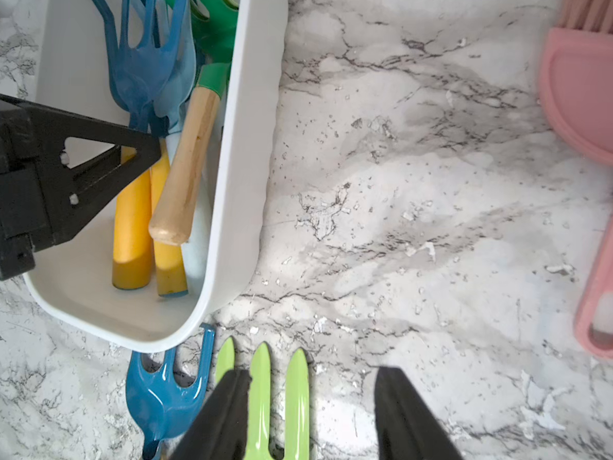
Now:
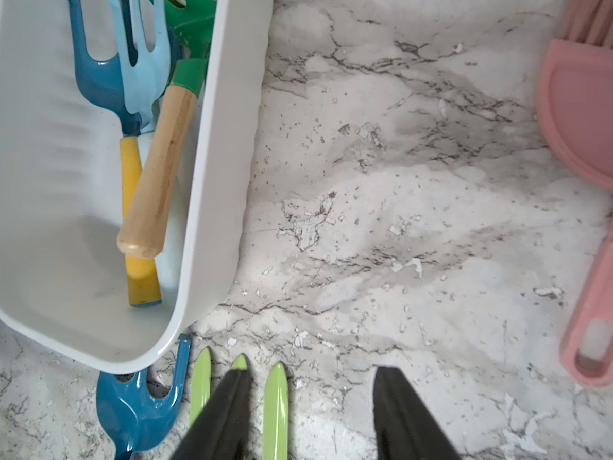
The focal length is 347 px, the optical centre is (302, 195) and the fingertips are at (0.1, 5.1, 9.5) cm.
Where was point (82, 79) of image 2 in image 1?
[115, 85]
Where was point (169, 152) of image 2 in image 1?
[196, 146]
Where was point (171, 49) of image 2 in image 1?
[197, 56]
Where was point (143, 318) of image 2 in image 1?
[172, 306]
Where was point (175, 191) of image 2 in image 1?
[201, 184]
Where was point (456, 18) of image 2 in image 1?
[459, 15]
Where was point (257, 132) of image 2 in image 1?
[275, 130]
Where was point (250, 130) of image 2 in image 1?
[268, 128]
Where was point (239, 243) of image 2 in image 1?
[259, 235]
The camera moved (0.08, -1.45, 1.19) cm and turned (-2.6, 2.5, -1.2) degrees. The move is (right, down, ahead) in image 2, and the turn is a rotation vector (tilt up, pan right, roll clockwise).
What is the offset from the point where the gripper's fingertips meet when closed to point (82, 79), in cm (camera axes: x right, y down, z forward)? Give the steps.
In image 1: (115, 85)
Lens distortion: small, but non-square pixels can throw off triangulation
Depth by eye ~ 22.4 cm
Right of the camera ~ -14.3 cm
Down from the camera ~ -7.0 cm
Offset = (right, down, depth) - fingertips = (-14.3, -7.0, 22.4) - (0.1, 5.1, 9.5) = (-14.4, -12.1, 12.9) cm
Between the fingers? no
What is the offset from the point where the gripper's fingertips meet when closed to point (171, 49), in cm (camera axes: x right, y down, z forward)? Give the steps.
In image 1: (197, 56)
Lens distortion: small
Corrected for the turn = (197, 56) rotated by (2.6, -2.5, 1.2) degrees = (181, 33)
Parallax in y = 33 - 49 = -16 px
Pixels from centre = 33 - 195 = -162 px
Depth = (focal length * move down - pixels from centre * move ahead) / parallax = (347 * (-1.45) - (-162) * 1.19) / (-16) = (-503.15 - (-192.78)) / (-16) = -310.37 / (-16) = 19.4 cm
Right of the camera ~ -7.4 cm
Down from the camera ~ -7.6 cm
Offset = (right, down, depth) - fingertips = (-7.4, -7.6, 19.4) - (0.1, 5.1, 9.5) = (-7.5, -12.7, 9.9) cm
Between the fingers? no
